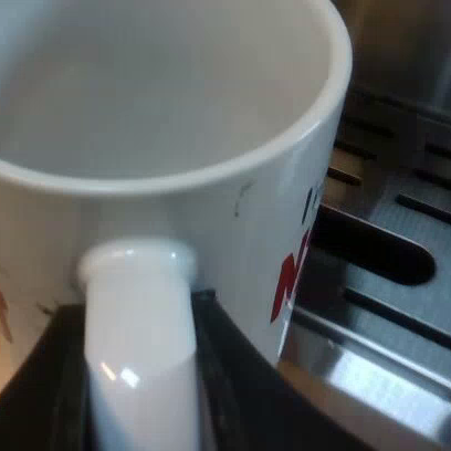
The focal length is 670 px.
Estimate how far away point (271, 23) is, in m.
0.149
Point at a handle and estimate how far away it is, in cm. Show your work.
Location: (136, 280)
Edges: (86, 346), (195, 344)
Size in pixels = sqrt((195 - 86)**2 + (346 - 344)**2) = 109 px
True size ~ 1.6 cm
Distance = focal length * true size / size in pixels = 670 * 1.6 / 109 = 9.8 cm
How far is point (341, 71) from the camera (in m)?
0.124
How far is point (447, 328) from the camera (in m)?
0.211
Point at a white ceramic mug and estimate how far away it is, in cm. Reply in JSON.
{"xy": [127, 96], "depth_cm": 18.0}
